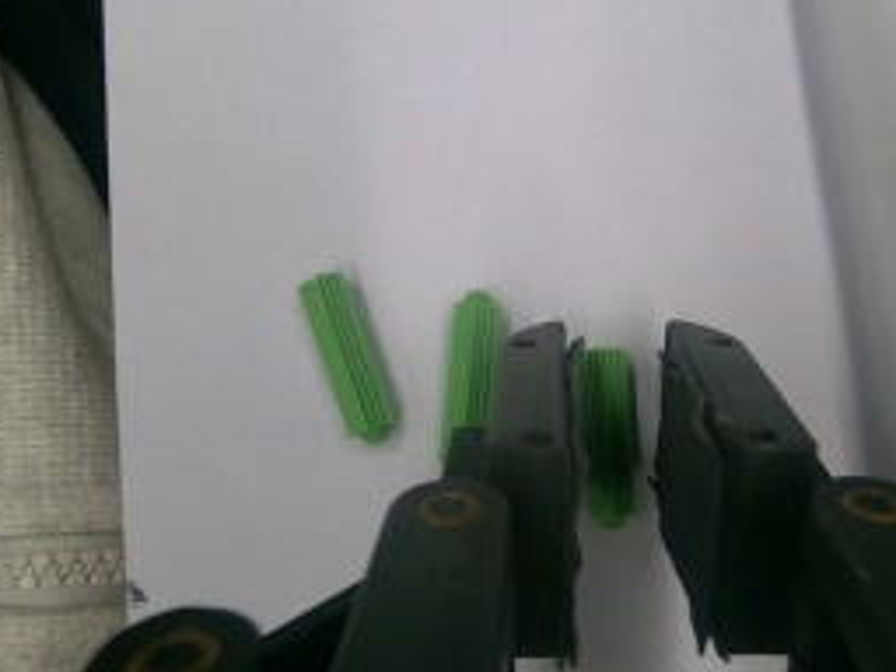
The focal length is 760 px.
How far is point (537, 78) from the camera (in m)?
0.12
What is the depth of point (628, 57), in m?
0.12
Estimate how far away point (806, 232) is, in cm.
11.5
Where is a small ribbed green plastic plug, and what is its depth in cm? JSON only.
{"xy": [341, 334], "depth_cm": 11.1}
